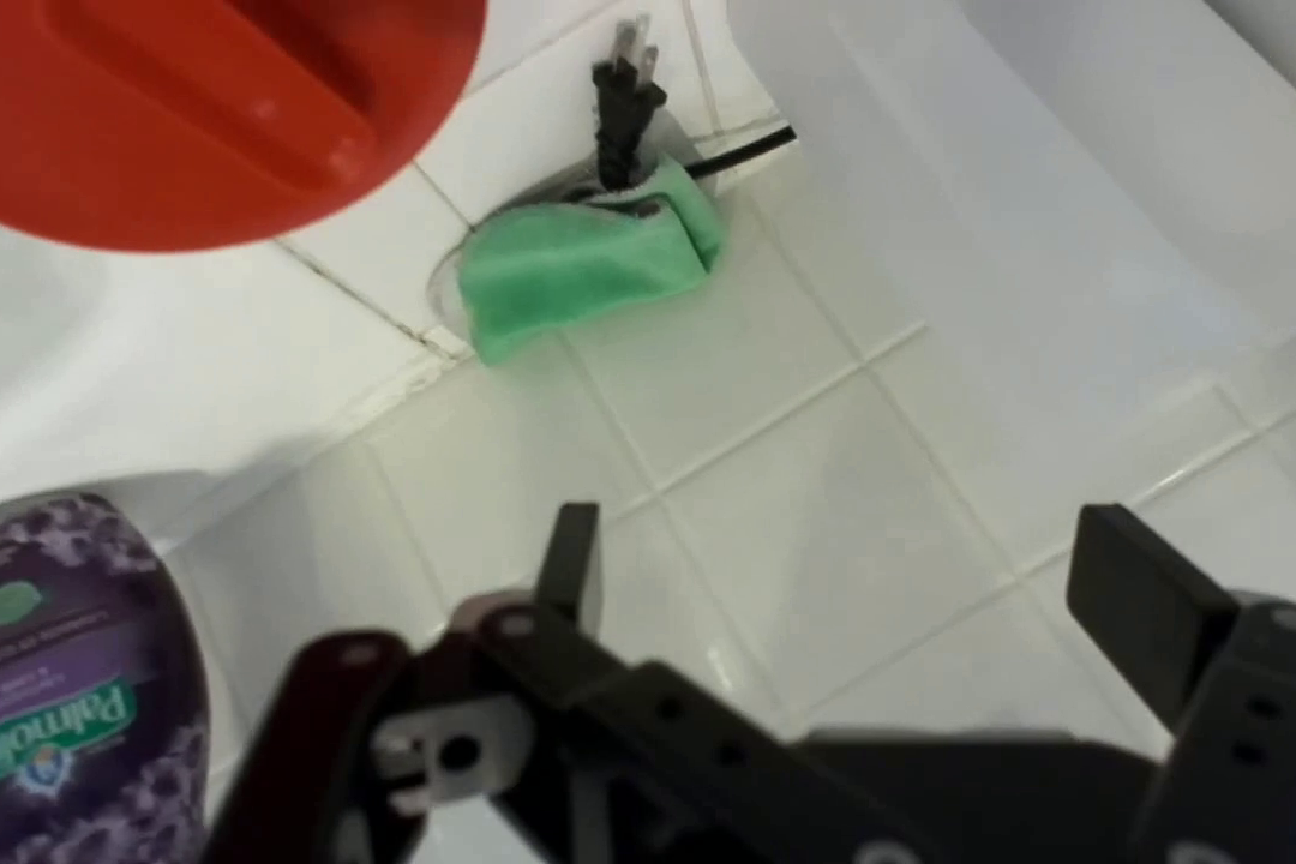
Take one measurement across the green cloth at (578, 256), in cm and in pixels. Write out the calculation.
Actual span ≈ 11.3 cm
Endpoints: (463, 301), (713, 206)
Apparent span = sqrt((713 - 463)^2 + (301 - 206)^2) = 267 px
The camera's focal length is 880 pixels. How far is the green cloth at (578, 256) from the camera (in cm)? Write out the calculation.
Distance from the camera = focal length * actual span / apparent span = 880 * 11.3 / 267 = 37.2 cm
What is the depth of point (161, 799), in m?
0.327
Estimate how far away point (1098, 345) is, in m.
0.219
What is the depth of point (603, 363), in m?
0.409
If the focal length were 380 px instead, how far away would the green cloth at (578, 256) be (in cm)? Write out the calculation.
Distance from the camera = focal length * actual span / apparent span = 380 * 11.3 / 267 = 16.1 cm
